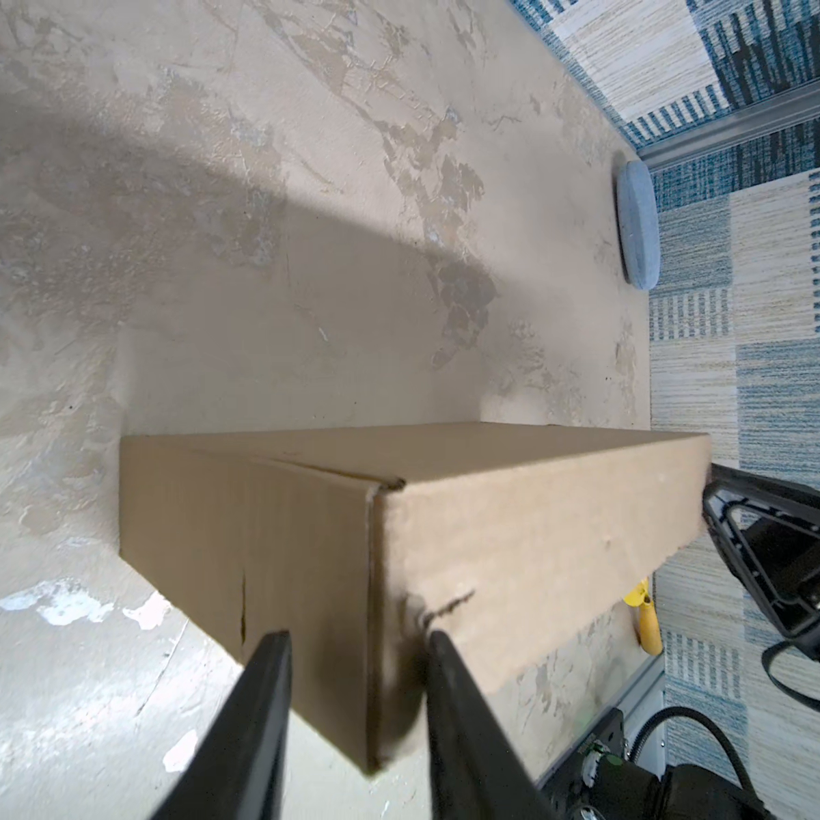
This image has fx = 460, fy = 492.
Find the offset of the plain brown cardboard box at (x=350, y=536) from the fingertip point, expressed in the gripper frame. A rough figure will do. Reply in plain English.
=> 0cm right, 3cm up and 0cm forward from the fingertips.
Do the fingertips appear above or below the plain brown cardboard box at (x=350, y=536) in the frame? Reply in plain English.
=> In the frame, the fingertips are below the plain brown cardboard box at (x=350, y=536).
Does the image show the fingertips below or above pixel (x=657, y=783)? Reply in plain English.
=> The fingertips appear above pixel (x=657, y=783) in the image.
